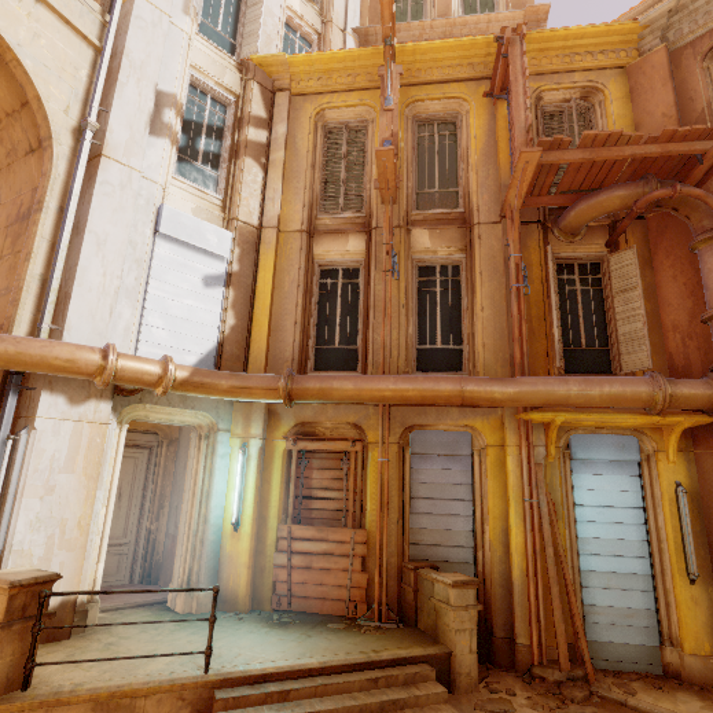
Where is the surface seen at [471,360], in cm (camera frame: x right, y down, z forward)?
(235, 9, 901)

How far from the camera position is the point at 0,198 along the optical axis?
8457 millimetres

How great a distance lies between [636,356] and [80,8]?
1250 centimetres

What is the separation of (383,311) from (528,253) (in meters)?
3.35

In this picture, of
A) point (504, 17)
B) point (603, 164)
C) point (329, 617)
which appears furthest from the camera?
point (504, 17)

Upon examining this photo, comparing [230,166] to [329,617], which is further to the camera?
[230,166]

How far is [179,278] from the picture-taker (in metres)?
8.66

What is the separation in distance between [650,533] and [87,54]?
536 inches

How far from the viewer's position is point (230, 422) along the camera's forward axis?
8.82 metres

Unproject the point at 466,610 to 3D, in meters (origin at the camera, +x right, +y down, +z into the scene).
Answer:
(1.66, 3.86, 6.62)

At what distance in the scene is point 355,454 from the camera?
8672 mm

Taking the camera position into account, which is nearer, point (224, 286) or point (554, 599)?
point (554, 599)

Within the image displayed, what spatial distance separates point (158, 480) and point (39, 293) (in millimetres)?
4787

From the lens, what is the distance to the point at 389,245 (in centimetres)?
950

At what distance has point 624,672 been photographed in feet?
23.8

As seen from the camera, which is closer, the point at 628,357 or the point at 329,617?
the point at 329,617

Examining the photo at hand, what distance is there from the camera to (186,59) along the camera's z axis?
9.85 m

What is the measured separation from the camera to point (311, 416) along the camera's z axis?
890 cm

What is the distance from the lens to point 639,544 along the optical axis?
780cm

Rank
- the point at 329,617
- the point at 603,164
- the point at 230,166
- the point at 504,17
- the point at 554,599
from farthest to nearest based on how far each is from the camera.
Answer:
the point at 504,17 → the point at 230,166 → the point at 603,164 → the point at 329,617 → the point at 554,599

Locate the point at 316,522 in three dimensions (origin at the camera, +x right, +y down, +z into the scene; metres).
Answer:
(-0.78, 3.25, 8.49)

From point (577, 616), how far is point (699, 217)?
23.6ft

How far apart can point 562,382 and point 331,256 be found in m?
5.62
